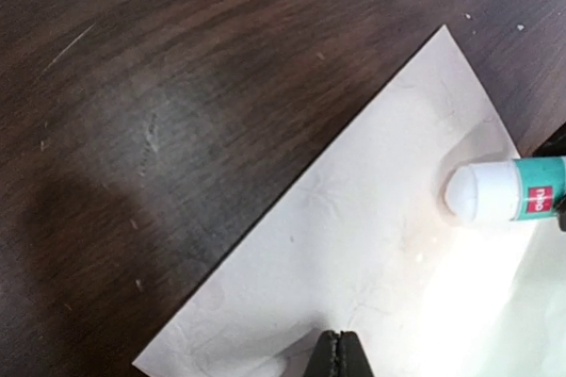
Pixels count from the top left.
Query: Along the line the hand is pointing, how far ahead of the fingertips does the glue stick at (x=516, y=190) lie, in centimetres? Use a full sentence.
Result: Counting only the direction the gripper points, the glue stick at (x=516, y=190) is ahead of the jaw tips by 3.5 cm.
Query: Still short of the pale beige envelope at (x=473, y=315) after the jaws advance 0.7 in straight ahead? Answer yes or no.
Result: Yes.
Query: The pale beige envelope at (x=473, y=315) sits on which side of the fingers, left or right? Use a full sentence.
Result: With the gripper as reference, the pale beige envelope at (x=473, y=315) sits to the right.
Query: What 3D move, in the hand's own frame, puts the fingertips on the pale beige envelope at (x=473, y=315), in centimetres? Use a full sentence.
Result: The fingertips will meet the pale beige envelope at (x=473, y=315) after a gripper-frame move of 5.7 cm right, 2.7 cm down and 3.3 cm forward.
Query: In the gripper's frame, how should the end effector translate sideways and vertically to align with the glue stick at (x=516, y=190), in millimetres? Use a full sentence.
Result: Aligning the claw with the glue stick at (x=516, y=190) in the tool frame takes 60 mm right and 32 mm up.
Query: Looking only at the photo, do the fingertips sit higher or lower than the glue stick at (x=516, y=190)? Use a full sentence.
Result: In the photo, the fingertips appear lower than the glue stick at (x=516, y=190).
